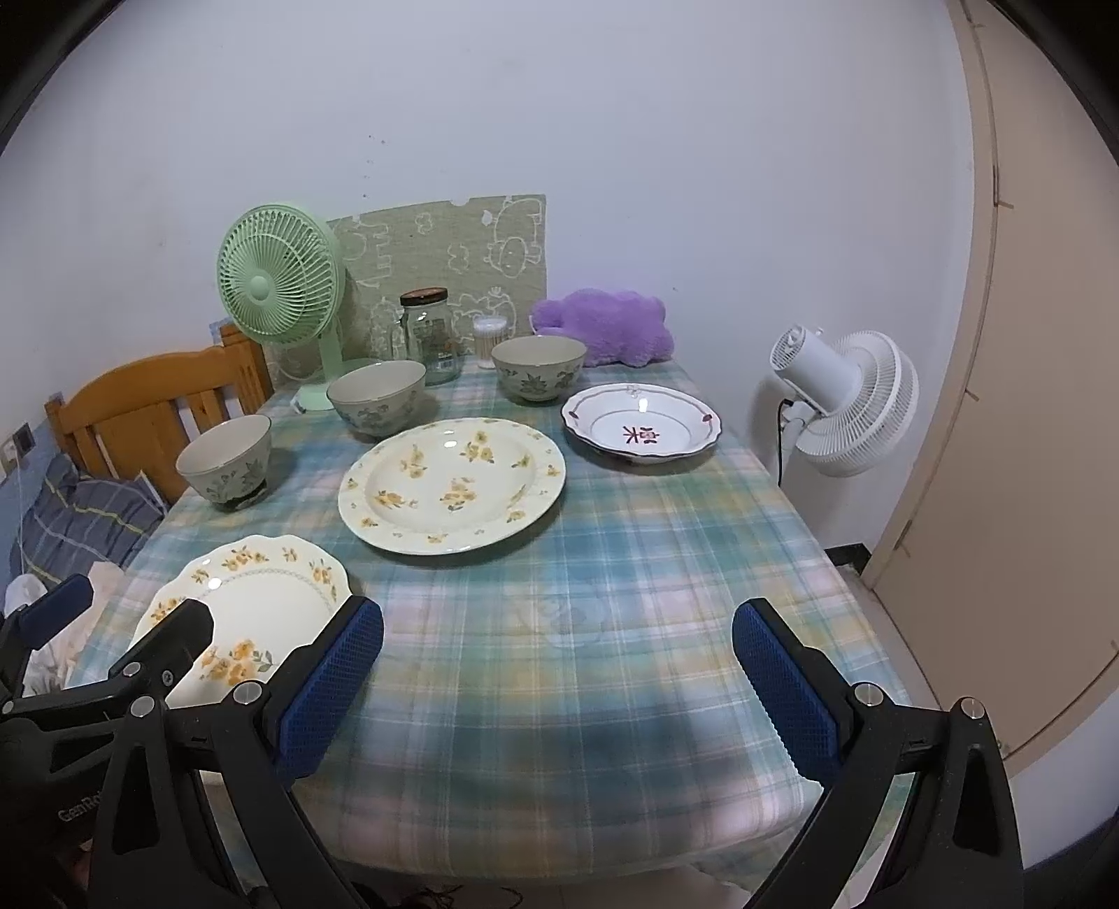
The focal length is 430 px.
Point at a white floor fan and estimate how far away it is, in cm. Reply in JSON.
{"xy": [852, 408], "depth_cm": 59.2}
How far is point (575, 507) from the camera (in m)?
0.381
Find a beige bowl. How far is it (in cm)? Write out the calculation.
Position in the image: (538, 367)
Edge pixels: (497, 368), (581, 368)
Size in the image = 581 - 497 = 84 px
Actual size ≈ 10.2 cm
Distance from the camera = focal length * actual size / size in the image = 430 * 10.2 / 84 = 52.2 cm
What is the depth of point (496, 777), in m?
0.191
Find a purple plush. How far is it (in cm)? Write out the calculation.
Position in the image: (619, 326)
Edge pixels: (533, 327), (666, 327)
Size in the image = 666 - 533 = 133 px
Actual size ≈ 21.4 cm
Distance from the camera = focal length * actual size / size in the image = 430 * 21.4 / 133 = 69.2 cm
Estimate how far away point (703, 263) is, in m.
0.665
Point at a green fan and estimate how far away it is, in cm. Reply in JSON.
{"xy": [281, 273], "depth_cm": 41.4}
